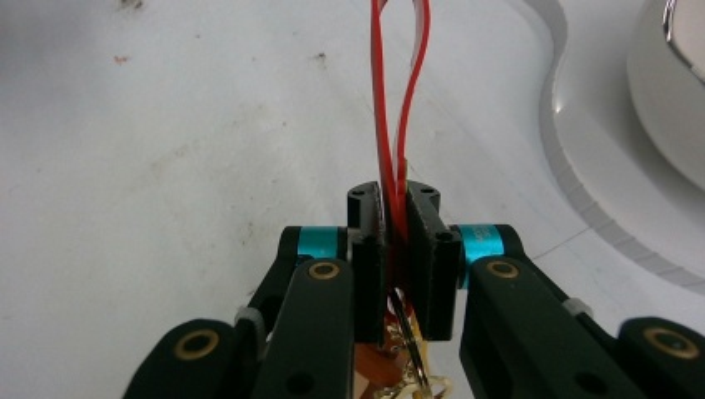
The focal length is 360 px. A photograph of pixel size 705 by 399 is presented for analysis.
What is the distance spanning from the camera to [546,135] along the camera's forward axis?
7.22 inches

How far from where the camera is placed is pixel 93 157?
213 millimetres

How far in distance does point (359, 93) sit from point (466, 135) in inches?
2.54

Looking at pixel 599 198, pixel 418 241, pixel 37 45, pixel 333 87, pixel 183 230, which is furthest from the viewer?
pixel 37 45

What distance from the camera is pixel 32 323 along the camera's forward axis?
0.588 feet

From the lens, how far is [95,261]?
0.616 feet

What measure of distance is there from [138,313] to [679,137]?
0.24 metres

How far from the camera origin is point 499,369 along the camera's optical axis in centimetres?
6.2

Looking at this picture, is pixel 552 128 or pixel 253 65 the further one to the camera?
pixel 253 65

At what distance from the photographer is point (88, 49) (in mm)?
247

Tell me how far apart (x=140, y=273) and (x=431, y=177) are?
15.6 centimetres

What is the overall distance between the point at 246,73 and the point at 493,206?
164mm

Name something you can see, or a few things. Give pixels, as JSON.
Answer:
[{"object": "red strap", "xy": [383, 125]}]

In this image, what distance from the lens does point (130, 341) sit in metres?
0.17

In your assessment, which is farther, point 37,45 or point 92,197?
point 37,45

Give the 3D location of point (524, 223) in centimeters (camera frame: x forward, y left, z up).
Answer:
(17.3, -8.3, -1.2)

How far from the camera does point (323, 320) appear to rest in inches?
2.25

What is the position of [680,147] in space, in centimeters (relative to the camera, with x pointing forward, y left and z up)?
(13.4, -12.2, 1.9)
